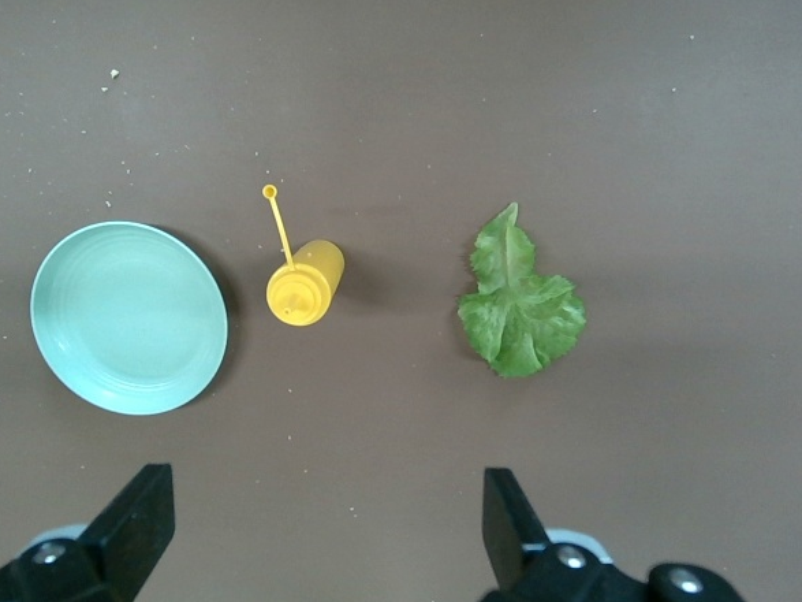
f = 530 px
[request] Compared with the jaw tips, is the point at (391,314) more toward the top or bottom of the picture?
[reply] top
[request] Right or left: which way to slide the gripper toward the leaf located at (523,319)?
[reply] right
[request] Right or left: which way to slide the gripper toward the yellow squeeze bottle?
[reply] left
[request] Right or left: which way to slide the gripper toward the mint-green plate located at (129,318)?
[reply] left
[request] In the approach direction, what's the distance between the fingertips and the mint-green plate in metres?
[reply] about 0.380 m
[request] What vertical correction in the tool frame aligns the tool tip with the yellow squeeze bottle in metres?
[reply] up: 0.034 m
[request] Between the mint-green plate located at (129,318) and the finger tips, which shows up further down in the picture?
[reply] the finger tips
